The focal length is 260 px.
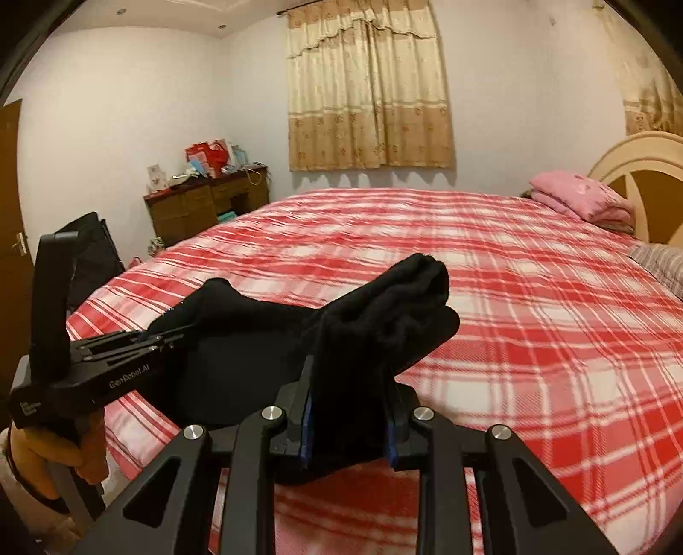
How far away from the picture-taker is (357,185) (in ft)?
7.372

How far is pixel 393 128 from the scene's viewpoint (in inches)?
72.34

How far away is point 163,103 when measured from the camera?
4.913 feet

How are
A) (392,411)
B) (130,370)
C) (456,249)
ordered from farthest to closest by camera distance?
(456,249), (130,370), (392,411)

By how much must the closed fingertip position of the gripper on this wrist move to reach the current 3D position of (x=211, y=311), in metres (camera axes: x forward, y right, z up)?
(0.077, -0.116, 0.020)

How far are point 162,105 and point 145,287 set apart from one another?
2385 millimetres

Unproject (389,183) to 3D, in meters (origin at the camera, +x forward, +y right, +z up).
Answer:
(2.141, 0.398, 0.964)

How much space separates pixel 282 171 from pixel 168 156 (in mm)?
1179

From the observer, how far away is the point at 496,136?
1599 mm

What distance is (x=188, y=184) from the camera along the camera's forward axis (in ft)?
5.246

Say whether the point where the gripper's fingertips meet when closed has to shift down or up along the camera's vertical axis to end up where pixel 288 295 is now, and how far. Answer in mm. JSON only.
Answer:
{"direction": "up", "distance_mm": 33}

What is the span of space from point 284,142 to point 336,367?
268.7 cm

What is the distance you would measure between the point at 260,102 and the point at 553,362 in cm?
295.4

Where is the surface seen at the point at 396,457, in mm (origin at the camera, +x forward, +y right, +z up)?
(64, 15, -47)

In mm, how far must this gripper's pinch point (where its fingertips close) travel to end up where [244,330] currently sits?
108

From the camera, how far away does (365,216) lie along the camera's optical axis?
0.805 m

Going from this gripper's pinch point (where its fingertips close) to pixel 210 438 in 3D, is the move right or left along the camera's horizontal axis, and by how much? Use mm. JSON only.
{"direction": "left", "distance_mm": 43}

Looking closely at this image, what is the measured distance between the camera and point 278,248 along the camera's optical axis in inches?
23.50

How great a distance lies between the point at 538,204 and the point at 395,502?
1408 millimetres

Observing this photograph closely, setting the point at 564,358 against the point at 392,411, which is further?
the point at 564,358

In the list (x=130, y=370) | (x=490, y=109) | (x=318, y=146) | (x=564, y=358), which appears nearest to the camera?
(x=130, y=370)

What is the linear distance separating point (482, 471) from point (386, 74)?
96.32 inches

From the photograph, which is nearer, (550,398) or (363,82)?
(550,398)

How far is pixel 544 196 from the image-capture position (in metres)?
1.000

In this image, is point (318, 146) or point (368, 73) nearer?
point (368, 73)

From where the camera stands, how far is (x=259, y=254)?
0.570m

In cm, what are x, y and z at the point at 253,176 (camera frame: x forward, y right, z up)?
(222.4, -86.4, 111.4)
